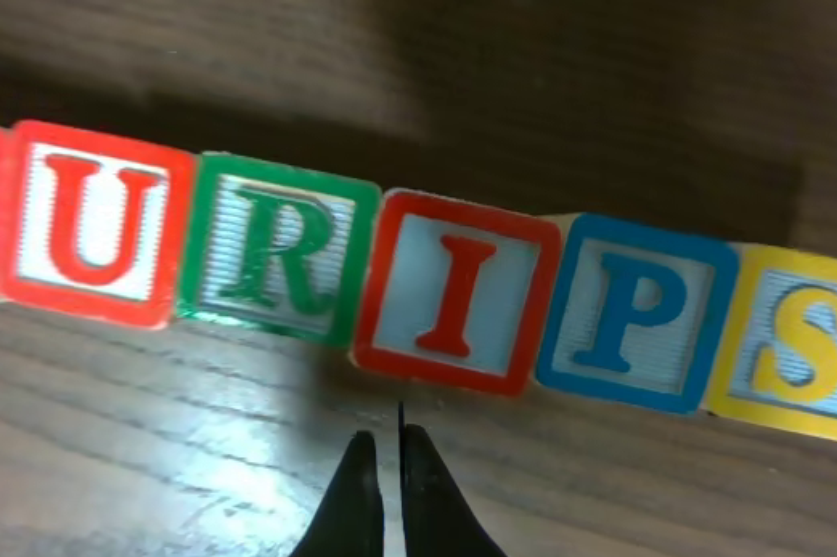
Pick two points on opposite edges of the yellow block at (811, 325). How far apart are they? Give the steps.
True size ≈ 3.0 cm
Edges: (789, 429), (826, 258)
Size in pixels = √((826 − 789)² + (429 − 258)²) = 175 px
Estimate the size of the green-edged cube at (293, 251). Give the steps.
True size ≈ 2.9 cm
Edges: (190, 232), (365, 265)
Size in pixels = √((365 − 190)² + (265 − 232)²) = 178 px
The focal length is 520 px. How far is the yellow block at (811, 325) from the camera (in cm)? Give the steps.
Depth = focal length × true size ÷ size in pixels = 520 × 3.0 ÷ 175 = 8.9 cm
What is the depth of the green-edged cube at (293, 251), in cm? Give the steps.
Depth = focal length × true size ÷ size in pixels = 520 × 2.9 ÷ 178 = 8.5 cm
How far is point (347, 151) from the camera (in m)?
0.113
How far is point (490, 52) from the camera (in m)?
0.111
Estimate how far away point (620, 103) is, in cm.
11.2
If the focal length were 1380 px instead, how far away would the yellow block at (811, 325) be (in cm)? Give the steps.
Depth = focal length × true size ÷ size in pixels = 1380 × 3.0 ÷ 175 = 23.7 cm
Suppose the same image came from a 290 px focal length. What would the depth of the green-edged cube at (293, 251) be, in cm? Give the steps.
Depth = focal length × true size ÷ size in pixels = 290 × 2.9 ÷ 178 = 4.7 cm
